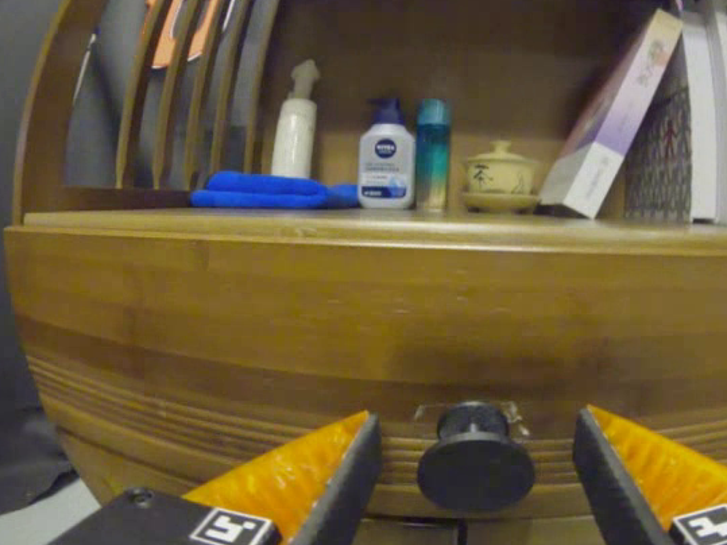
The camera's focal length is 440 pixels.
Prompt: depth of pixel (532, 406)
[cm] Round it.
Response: 15

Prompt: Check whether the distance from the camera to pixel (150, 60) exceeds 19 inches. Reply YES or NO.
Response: NO

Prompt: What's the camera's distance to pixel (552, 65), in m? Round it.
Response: 0.43

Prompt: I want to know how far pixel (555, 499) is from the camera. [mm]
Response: 147

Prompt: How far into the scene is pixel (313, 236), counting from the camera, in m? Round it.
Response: 0.16

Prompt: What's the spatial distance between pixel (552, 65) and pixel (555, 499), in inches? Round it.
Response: 20

